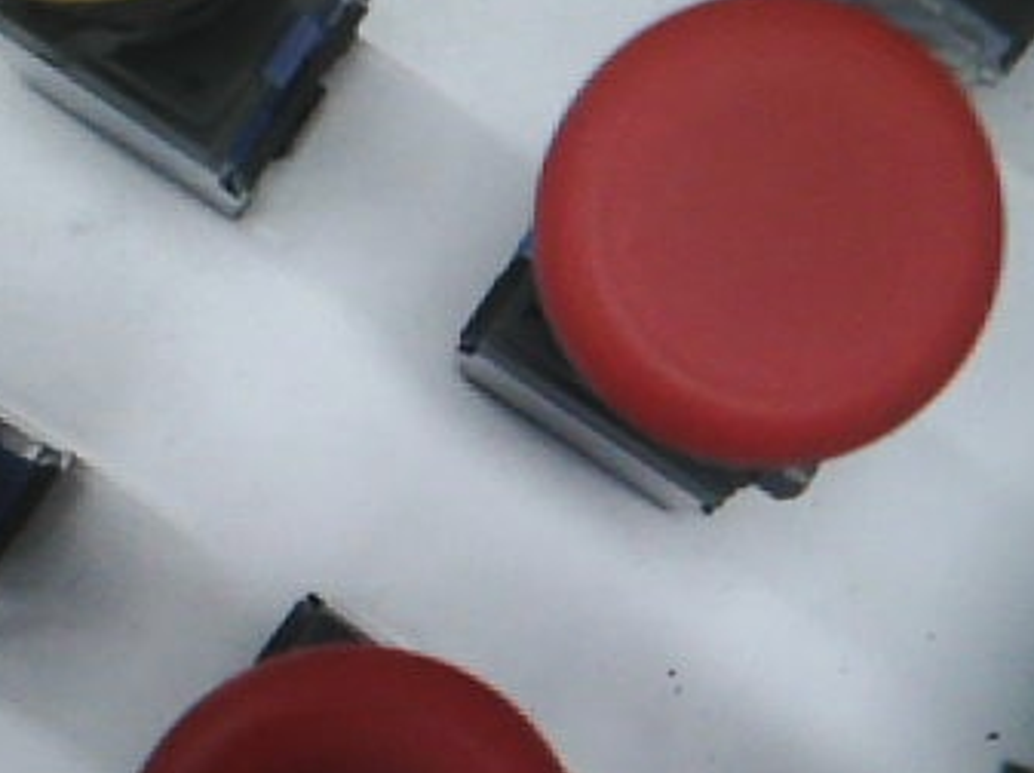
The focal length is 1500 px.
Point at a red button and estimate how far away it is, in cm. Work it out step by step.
Location: (765, 188)
Opposite edges: (602, 397), (937, 63)
Size in the image = √((937 - 602)² + (397 - 63)²) = 473 px
Physical size ≈ 3.8 cm
Depth = focal length × physical size / size in the image = 1500 × 3.8 / 473 = 12.1 cm
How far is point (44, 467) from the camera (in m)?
0.175
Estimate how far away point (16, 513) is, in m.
0.172
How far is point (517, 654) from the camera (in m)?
0.193
